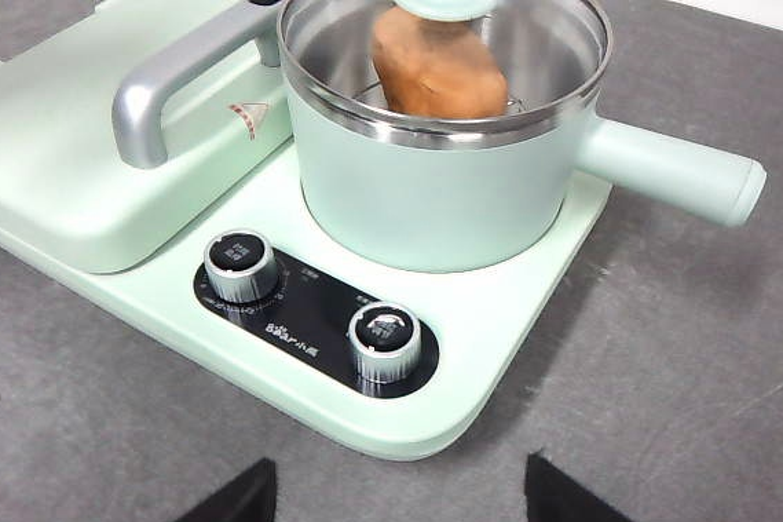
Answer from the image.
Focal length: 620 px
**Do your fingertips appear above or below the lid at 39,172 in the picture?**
Below

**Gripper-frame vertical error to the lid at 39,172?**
Up by 3.1 cm

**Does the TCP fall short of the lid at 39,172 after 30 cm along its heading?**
No

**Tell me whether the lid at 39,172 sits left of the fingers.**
Yes

